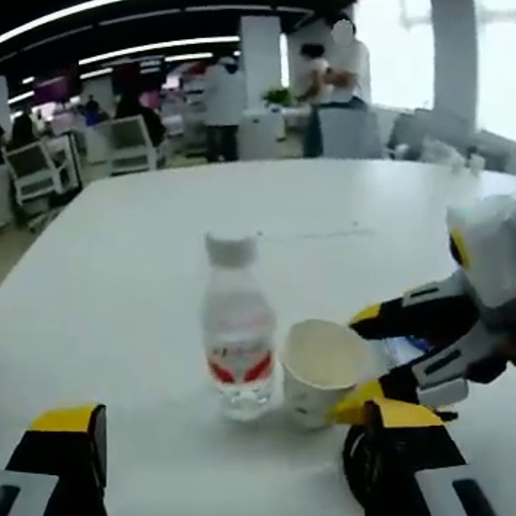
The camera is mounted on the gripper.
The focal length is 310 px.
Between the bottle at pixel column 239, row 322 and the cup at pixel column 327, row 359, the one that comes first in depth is the bottle.
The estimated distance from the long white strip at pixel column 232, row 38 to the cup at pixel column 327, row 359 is 603.2 cm.
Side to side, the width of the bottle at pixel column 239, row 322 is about 4.9 cm.
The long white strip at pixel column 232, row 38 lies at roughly 441.6 cm from the camera.
